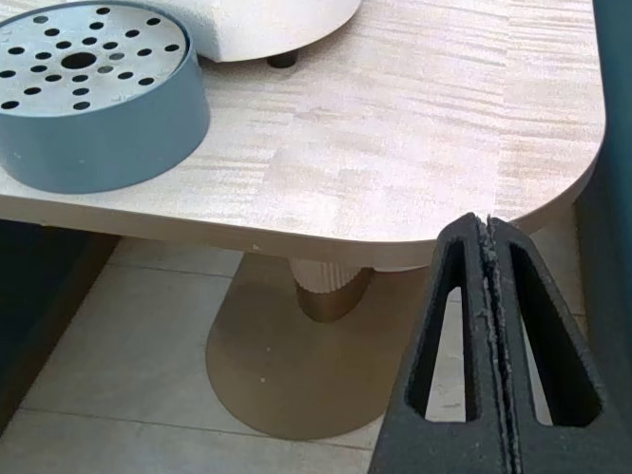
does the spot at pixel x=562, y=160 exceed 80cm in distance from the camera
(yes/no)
No.

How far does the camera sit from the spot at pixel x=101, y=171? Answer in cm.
35.4cm.

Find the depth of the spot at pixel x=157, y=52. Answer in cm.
36.9cm.

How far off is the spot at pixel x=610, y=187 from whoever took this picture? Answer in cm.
80.4cm.

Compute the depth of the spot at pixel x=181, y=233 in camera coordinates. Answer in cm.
34.9cm.

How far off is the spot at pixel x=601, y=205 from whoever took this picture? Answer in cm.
84.8cm.

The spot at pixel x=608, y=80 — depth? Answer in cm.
93.9cm.

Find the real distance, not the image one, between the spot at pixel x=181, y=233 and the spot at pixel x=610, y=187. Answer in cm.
66.3cm.

